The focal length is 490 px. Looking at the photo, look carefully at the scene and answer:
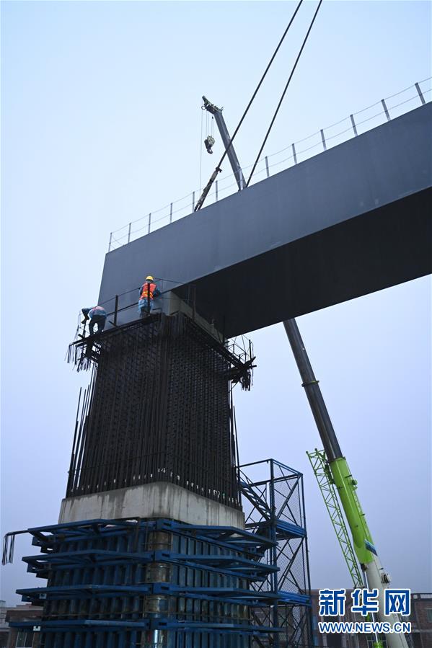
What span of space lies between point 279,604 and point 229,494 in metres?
5.36

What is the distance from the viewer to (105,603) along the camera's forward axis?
1288 centimetres

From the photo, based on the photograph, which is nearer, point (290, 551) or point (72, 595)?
point (72, 595)

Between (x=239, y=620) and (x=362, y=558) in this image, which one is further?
(x=362, y=558)

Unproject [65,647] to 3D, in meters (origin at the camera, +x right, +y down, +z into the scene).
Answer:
(-4.03, 8.66, 12.98)

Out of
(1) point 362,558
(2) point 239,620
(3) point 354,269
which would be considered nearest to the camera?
(2) point 239,620

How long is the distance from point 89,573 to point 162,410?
4.99 metres

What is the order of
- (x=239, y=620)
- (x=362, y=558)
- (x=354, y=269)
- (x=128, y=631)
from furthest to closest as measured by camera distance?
(x=362, y=558)
(x=354, y=269)
(x=239, y=620)
(x=128, y=631)

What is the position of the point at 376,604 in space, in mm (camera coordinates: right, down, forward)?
(7470, 13031, 22562)

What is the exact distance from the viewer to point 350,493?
2569 centimetres

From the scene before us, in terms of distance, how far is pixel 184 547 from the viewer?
536 inches

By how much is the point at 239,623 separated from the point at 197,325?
31.9ft

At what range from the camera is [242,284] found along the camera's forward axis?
58.9 ft

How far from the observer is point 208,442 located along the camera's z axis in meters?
16.8

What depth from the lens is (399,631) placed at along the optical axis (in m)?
22.1

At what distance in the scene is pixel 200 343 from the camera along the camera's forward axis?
60.4 ft

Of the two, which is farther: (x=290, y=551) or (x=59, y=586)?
(x=290, y=551)

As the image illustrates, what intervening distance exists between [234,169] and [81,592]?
21779 millimetres

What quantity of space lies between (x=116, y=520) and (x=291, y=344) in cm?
1700

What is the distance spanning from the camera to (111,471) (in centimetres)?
1530

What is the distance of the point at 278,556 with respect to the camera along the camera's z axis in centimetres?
1992

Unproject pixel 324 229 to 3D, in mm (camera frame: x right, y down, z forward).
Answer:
(3405, -2974, 15289)

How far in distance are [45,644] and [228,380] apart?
10.3m
